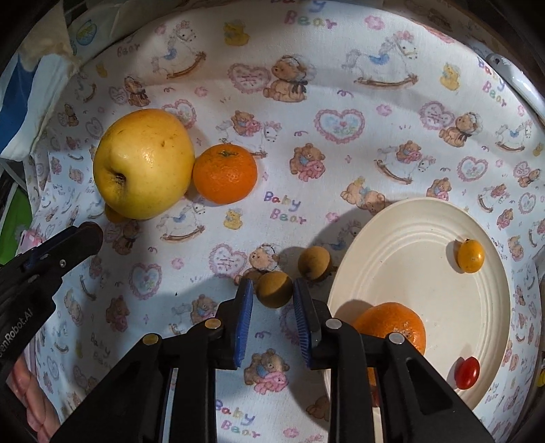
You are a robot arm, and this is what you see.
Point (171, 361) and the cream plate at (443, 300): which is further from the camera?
cream plate at (443, 300)
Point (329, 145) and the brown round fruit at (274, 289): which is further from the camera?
point (329, 145)
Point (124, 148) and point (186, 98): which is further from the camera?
point (186, 98)
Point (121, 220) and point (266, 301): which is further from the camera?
point (121, 220)
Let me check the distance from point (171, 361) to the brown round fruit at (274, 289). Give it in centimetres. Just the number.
7.3
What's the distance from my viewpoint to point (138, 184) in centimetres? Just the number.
11.3
